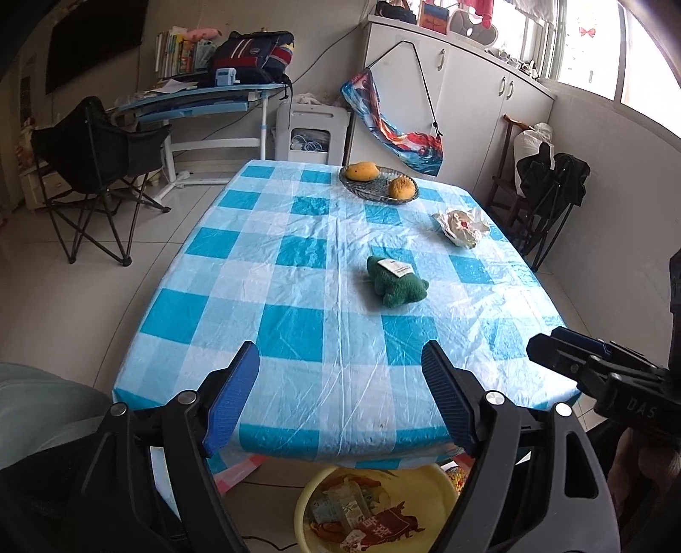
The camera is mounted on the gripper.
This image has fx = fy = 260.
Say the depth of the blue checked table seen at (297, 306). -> 0.236 meters
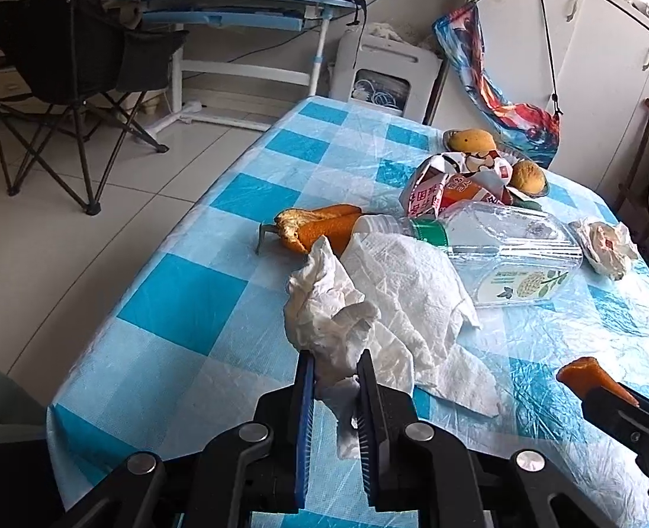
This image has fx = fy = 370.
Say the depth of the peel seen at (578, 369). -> 0.149 meters
